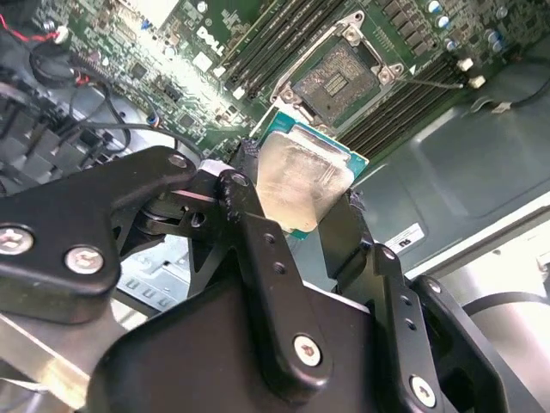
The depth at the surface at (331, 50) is 280 millimeters.
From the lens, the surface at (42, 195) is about 68 millimeters away.
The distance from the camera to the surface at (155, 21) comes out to 268 millimeters.
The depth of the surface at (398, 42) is 279 millimeters.
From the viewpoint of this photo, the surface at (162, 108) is 316 millimeters away.
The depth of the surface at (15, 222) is 60 millimeters.
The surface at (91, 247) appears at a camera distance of 64 millimeters.
